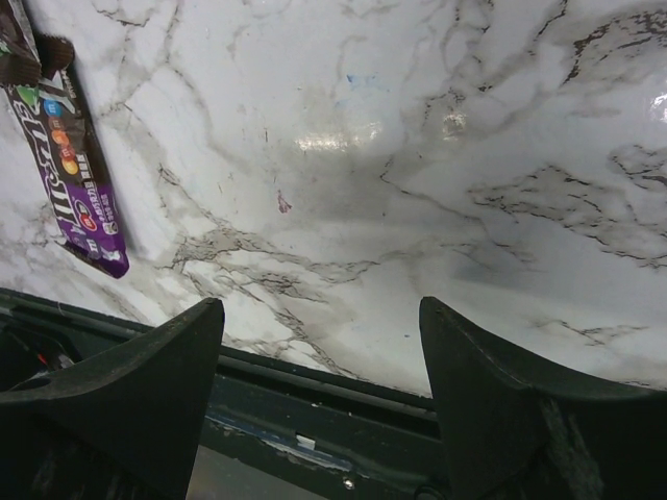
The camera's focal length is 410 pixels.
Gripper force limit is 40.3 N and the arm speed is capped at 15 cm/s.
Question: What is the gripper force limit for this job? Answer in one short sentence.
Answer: The gripper force limit is 40.3 N.

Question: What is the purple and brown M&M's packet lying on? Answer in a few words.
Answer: A white marbled surface.

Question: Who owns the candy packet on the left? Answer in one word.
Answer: Unknown

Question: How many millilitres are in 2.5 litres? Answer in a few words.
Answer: 2,500 millilitres.

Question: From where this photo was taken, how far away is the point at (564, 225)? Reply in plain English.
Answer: Maybe 130mm.

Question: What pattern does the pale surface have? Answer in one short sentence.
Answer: It has grey and brown marble-like veins on a white background.

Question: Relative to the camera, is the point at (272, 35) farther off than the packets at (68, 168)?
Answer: no

